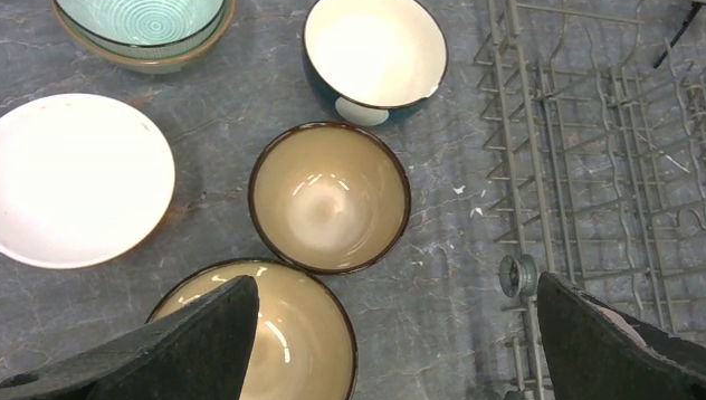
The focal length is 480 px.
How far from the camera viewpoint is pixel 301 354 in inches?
13.08

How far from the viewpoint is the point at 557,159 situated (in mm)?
443

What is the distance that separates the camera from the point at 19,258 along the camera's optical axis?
302 mm

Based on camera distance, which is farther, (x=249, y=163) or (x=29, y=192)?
(x=249, y=163)

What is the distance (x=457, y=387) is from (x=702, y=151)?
0.362 meters

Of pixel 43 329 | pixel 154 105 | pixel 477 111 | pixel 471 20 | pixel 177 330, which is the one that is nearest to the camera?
pixel 177 330

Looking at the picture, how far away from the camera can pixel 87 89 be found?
0.402 m

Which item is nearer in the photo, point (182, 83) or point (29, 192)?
point (29, 192)

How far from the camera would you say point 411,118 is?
434 mm

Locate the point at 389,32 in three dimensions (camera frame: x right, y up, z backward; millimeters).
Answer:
(30, 133, -393)

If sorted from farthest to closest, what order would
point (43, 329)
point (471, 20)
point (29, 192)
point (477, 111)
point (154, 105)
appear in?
point (471, 20)
point (477, 111)
point (154, 105)
point (43, 329)
point (29, 192)

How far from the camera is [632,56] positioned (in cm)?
49.0

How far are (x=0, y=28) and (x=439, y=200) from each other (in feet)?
1.215

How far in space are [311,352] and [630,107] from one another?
39.7 centimetres

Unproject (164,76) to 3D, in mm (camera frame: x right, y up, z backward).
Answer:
(-151, 100, -414)

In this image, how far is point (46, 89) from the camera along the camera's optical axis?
39.7cm

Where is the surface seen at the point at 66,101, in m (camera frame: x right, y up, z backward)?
(-0.186, 0.064, -0.338)

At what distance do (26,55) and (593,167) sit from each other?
0.491 meters

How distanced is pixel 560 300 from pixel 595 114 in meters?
0.409

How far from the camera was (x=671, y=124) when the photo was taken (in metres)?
0.473

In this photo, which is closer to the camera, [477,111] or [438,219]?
[438,219]

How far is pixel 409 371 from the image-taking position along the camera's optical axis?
36.4cm

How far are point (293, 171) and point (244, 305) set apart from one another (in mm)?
231
